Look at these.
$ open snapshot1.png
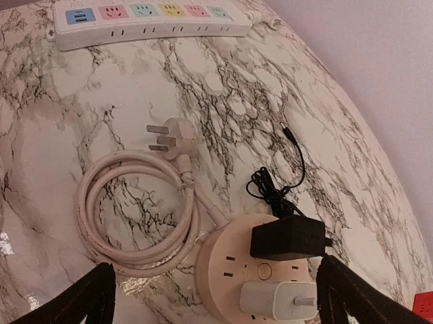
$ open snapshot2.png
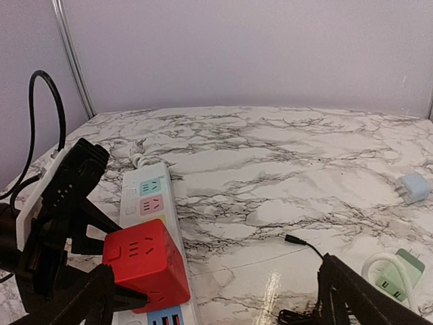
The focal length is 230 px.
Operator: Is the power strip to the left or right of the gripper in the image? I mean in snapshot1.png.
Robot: left
